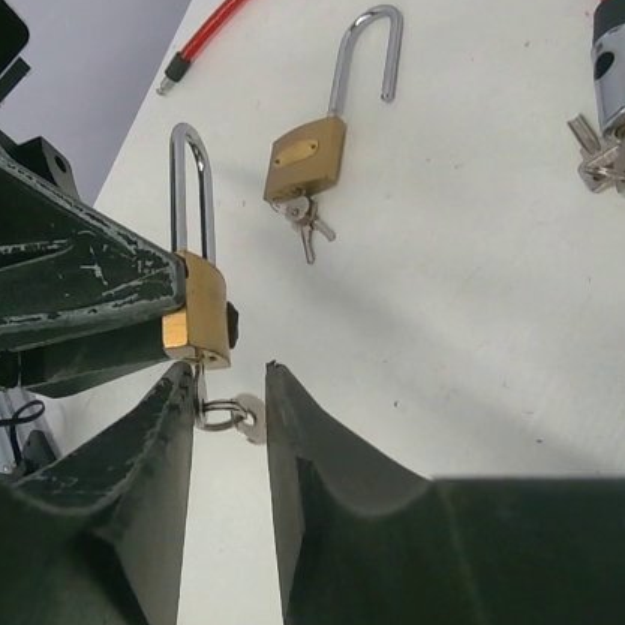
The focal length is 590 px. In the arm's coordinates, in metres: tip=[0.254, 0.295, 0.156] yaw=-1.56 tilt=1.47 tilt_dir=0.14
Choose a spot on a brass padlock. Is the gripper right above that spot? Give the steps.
Brass padlock: at (195, 328)
Where the gripper would land: (502, 469)
Offset right in the picture ≈ 0.001 m
Offset up in the picture ≈ 0.009 m
Picture right, in the arm's axes = (cos(yaw), sin(yaw)) = (cos(-1.56), sin(-1.56)) = (0.011, -1.000)
Picture up, in the arm's axes = (-sin(yaw), cos(yaw)) = (1.000, 0.011)
Move = offset right × picture right + offset up × picture up = 0.001 × (0.011, -1.000) + 0.009 × (1.000, 0.011) = (0.009, -0.001) m
Goal = tip + move = (0.254, 0.295) + (0.009, -0.001) = (0.263, 0.294) m
Length of the move = √(0.009² + (-0.001)²) = 0.009 m
Lined up (within 0.02 m)? 0.009 < 0.02, so yes
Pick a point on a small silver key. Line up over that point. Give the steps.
Small silver key: at (302, 213)
Where the gripper would land: (502, 469)
Offset right in the picture ≈ -0.085 m
Offset up in the picture ≈ 0.173 m
Picture right, in the arm's axes = (cos(yaw), sin(yaw)) = (cos(-1.56), sin(-1.56)) = (0.011, -1.000)
Picture up, in the arm's axes = (-sin(yaw), cos(yaw)) = (1.000, 0.011)
Move = offset right × picture right + offset up × picture up = -0.085 × (0.011, -1.000) + 0.173 × (1.000, 0.011) = (0.172, 0.087) m
Goal = tip + move = (0.254, 0.295) + (0.172, 0.087) = (0.426, 0.382) m
Length of the move = √(0.172² + 0.087²) = 0.193 m
Lined up before moving (within 0.02 m)? 0.193 ≥ 0.02, so no
